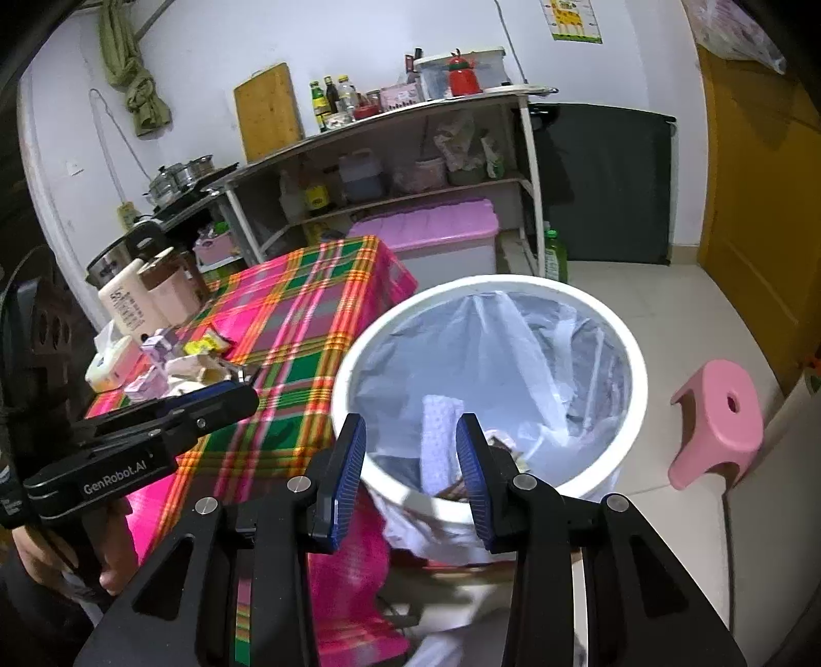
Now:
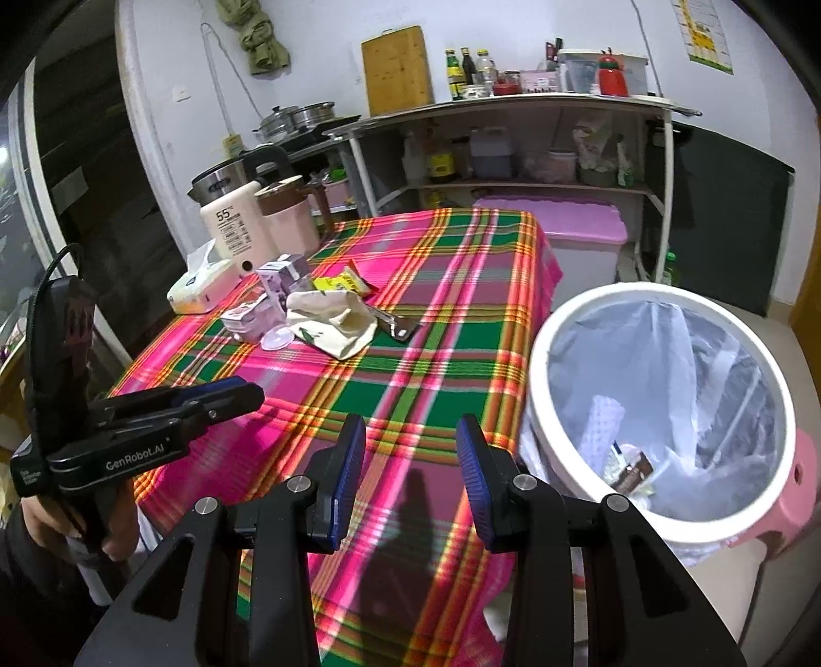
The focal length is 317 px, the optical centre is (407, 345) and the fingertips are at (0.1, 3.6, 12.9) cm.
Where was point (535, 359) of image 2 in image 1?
[339, 379]
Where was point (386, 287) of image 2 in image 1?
[243, 339]
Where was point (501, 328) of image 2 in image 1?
[320, 357]
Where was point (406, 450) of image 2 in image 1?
[248, 472]
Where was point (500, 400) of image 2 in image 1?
[312, 420]
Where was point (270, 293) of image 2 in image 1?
[156, 363]
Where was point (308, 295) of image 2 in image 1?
[177, 362]
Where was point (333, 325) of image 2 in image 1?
[199, 382]
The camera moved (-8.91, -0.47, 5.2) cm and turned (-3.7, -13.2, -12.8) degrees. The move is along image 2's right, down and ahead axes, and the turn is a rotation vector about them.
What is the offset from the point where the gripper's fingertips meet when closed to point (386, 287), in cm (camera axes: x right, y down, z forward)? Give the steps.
Match in image 1: (243, 339)
Lens distortion: too large to triangulate
Depth ≈ 35.2 cm
Right of the camera = (x - centre x) × depth / focal length = (386 - 407) × 35.2 / 317 = -2.3 cm
Down from the camera = (y - centre y) × depth / focal length = (287 - 345) × 35.2 / 317 = -6.4 cm
Offset = (right, down, depth) - fingertips = (-2.3, -6.4, 35.2) - (0.1, 3.6, 12.9) = (-2.4, -10.0, 22.3) cm
Between the fingers? no
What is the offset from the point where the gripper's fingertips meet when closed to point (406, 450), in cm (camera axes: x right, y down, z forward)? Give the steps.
Match in image 1: (248, 472)
Lens distortion: too large to triangulate
Depth ≈ 19.0 cm
Right of the camera ≈ -0.1 cm
Down from the camera ≈ 6.5 cm
Offset = (right, down, depth) - fingertips = (-0.1, 6.5, 19.0) - (0.1, 3.6, 12.9) = (-0.2, 2.9, 6.1) cm
Between the fingers? no
